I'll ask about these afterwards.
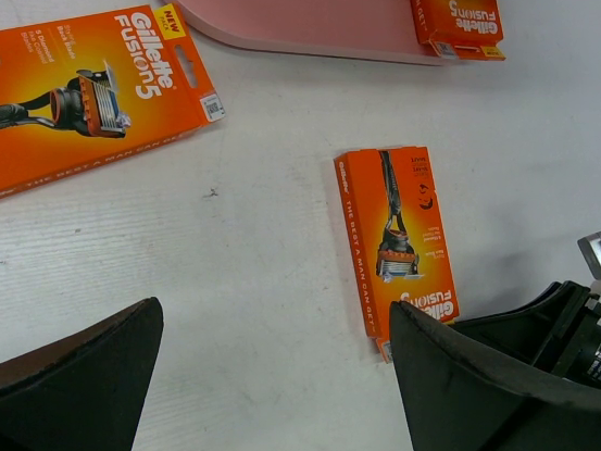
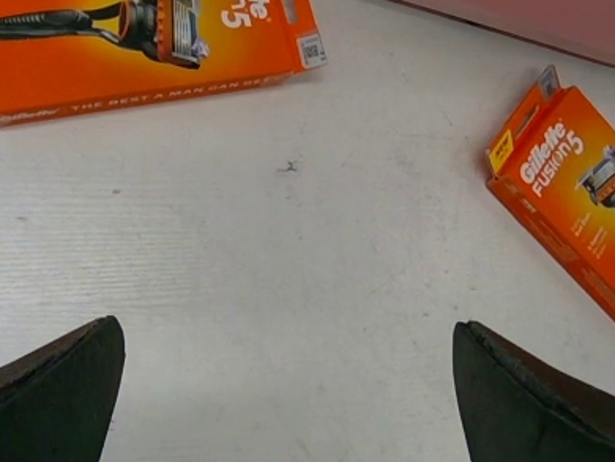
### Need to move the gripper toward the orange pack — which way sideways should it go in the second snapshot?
left

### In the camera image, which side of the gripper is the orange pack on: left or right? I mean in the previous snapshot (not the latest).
left

